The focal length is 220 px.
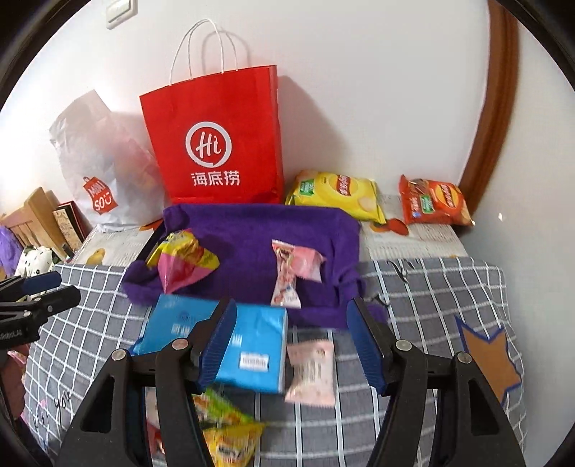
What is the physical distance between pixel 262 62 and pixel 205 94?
0.135 m

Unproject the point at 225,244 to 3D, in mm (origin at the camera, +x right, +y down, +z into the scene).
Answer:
(-111, -1, 362)

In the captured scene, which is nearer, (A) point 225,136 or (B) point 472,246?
(A) point 225,136

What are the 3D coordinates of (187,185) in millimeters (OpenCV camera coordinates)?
(-197, -112, 374)

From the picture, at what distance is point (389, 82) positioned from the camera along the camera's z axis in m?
0.303

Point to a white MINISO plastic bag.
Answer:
[96,161]

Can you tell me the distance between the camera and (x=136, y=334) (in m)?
0.236

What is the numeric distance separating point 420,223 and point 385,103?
25.4 centimetres

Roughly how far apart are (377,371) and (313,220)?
0.328 m

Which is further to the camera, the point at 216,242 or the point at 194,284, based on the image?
the point at 216,242

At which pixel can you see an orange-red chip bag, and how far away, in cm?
(435, 200), 39.9 cm

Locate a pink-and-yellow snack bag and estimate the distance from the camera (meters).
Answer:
(183,259), 0.274 meters

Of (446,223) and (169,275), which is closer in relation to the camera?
(169,275)

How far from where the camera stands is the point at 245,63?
0.957 ft

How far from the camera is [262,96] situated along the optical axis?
9.93 inches

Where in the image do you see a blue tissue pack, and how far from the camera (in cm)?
(248,345), 18.7 cm

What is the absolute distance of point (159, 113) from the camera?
10.43 inches

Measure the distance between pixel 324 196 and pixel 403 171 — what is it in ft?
0.705

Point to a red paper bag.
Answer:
(215, 143)

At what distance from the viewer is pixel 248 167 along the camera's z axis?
0.342m

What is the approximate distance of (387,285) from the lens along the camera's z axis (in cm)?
29.4

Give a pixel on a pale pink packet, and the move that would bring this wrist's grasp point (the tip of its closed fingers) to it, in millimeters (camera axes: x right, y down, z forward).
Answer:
(310,374), offset (18, 98, 73)

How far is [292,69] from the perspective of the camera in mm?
303
